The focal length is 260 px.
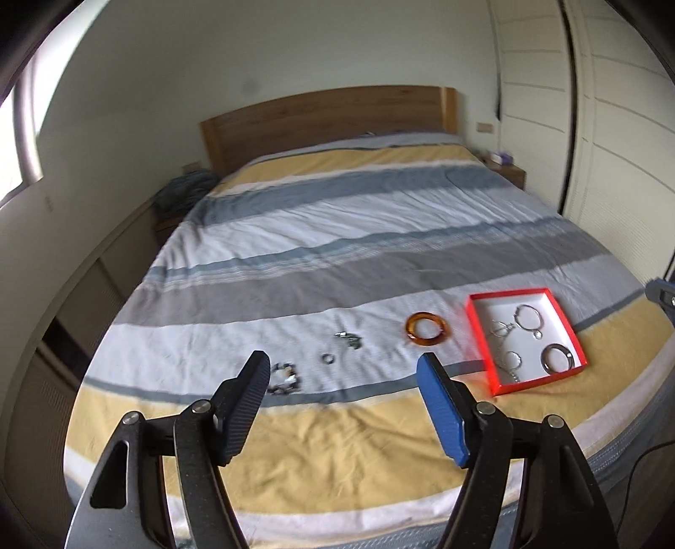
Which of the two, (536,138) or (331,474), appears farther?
(536,138)

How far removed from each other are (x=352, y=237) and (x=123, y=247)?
4.743 ft

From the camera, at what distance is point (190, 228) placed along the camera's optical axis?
94.3 cm

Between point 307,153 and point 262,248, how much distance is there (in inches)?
35.21

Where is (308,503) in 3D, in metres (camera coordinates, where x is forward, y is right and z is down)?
(0.258, -0.047, 0.288)

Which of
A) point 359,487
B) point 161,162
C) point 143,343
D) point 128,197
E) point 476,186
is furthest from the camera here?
point 161,162

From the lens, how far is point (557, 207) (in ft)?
4.244

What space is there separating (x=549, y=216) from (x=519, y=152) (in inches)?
49.44

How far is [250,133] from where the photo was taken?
4.927ft

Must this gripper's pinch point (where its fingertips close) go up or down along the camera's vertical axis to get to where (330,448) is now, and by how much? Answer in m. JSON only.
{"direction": "down", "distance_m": 0.192}

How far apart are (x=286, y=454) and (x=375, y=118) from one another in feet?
6.205

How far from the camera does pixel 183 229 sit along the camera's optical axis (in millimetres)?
926

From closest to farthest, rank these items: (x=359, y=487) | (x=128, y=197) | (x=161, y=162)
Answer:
(x=359, y=487), (x=128, y=197), (x=161, y=162)

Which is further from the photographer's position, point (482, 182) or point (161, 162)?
point (161, 162)

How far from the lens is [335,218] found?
85.4 centimetres

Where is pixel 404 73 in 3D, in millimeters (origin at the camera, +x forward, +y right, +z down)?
(1348, 437, -1525)

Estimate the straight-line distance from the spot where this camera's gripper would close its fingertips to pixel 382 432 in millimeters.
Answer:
269

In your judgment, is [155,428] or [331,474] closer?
[155,428]

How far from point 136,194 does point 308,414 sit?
1827 millimetres

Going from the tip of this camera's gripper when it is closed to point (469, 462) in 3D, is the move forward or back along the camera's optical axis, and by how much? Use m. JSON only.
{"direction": "back", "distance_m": 0.071}

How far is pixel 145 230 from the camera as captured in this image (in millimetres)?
1385

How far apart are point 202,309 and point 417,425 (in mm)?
532

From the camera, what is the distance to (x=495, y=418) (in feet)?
0.220

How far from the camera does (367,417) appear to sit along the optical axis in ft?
1.169

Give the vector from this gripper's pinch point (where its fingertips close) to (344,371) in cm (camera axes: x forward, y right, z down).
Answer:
(29.0, 0.2, 10.5)

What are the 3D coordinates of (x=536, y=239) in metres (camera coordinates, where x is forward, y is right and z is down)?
(0.641, 0.604, -0.151)

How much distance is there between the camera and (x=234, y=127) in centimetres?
145.4
